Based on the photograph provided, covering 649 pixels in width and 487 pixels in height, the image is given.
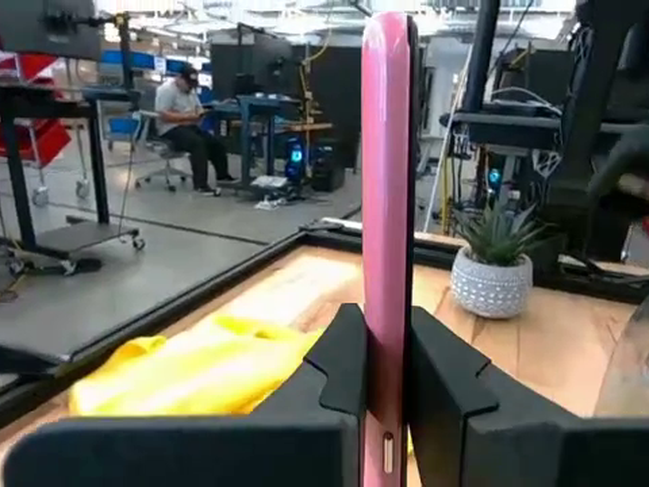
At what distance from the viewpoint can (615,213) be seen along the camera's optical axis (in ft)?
0.805

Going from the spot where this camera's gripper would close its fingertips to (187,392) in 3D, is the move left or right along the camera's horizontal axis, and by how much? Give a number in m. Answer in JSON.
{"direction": "left", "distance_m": 0.104}

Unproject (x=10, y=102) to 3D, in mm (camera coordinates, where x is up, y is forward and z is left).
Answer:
(751, 2385, 1668)

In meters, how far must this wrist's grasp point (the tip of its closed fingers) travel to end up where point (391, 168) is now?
0.045

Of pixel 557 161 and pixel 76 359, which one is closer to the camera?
pixel 76 359

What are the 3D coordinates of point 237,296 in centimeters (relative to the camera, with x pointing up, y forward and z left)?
(-6.6, 54.4, 10.7)

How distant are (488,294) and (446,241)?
0.265 meters

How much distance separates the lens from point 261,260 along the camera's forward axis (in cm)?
64.2

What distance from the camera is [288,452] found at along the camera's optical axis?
35mm

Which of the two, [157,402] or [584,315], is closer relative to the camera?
[157,402]

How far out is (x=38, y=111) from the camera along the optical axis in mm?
2524

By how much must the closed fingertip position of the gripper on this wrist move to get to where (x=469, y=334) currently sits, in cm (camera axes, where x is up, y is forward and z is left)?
(-8.3, 37.9, -15.0)

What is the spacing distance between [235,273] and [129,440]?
55.5 centimetres

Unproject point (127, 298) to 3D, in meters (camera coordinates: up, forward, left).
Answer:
(-0.285, 2.315, 1.022)

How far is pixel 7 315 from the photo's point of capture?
2097mm

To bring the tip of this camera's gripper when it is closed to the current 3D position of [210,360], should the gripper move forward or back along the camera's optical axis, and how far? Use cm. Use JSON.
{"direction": "forward", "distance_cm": 20.3}

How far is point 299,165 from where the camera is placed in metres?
4.540

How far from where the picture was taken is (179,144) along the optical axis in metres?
4.302

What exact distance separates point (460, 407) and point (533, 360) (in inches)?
17.02

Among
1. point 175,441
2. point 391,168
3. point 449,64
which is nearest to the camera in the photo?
point 175,441

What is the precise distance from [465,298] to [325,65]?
4669 mm

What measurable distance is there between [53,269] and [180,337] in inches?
105.12

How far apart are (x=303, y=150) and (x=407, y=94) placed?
14.975 feet

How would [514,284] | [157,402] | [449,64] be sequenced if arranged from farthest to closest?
[449,64] → [514,284] → [157,402]

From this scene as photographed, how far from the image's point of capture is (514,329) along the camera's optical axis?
50.2 cm

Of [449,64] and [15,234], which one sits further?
[449,64]

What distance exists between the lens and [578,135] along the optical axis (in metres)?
0.511
